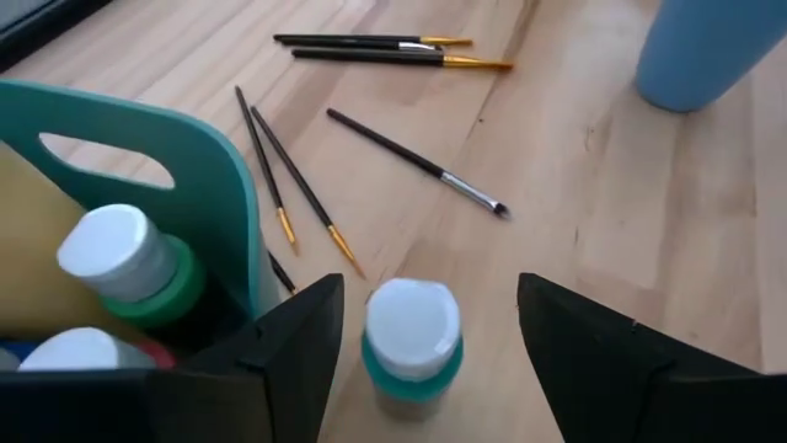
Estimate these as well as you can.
Suppose the picture is spun 180°: on which side of the white cap at pixel [413, 321] does the blue cup at pixel [711, 37] land, right or left?
=> left
Which way should I push the white cap at pixel [413, 321] to get it closer to the blue cup at pixel [711, 37]: left or right, from the camera's view?
=> right
Which way should the gripper drift, left or right, to steer clear of the teal bin at pixel [203, 211]?
=> right
Does the part of the teal bin at pixel [203, 211] fall inside the right half of the frame?
=> no
If the two were slid sideways, each keeping its distance from the camera, until they overlapped in the picture, which of the blue cup at pixel [711, 37] or the white cap at pixel [413, 321] would be on top?
=> the white cap
